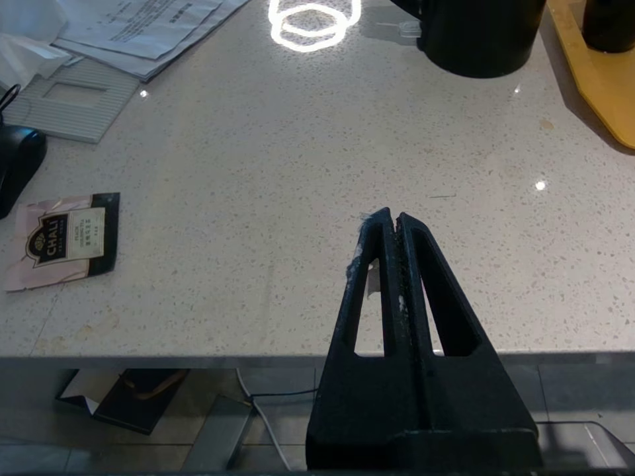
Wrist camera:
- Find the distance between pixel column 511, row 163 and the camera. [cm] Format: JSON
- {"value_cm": 41.9}
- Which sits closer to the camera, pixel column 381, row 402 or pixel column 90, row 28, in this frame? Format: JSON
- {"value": "pixel column 381, row 402"}
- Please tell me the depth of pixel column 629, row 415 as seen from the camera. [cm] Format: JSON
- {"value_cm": 101.8}
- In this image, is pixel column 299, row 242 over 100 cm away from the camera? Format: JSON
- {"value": false}
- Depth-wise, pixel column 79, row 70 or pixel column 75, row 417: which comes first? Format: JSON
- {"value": "pixel column 79, row 70"}
